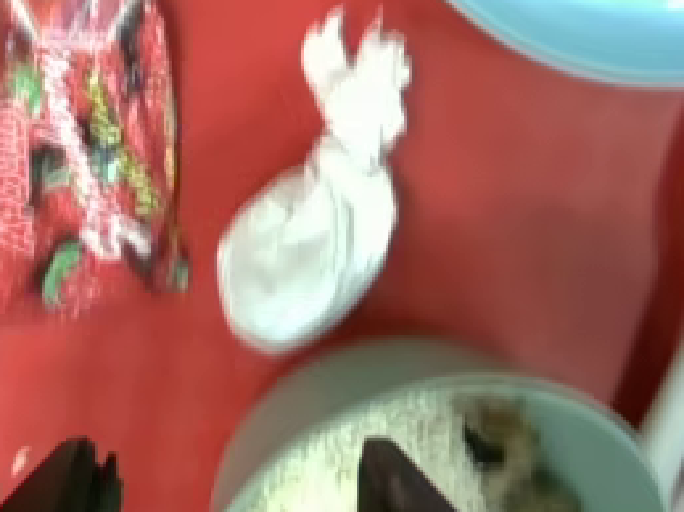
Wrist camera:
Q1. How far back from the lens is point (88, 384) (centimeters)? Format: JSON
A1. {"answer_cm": 22.1}

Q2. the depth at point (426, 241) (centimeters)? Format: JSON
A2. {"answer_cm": 23.1}

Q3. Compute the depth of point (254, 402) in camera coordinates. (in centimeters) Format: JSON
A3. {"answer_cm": 23.5}

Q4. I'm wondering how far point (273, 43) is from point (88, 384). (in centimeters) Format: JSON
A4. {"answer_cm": 10.0}

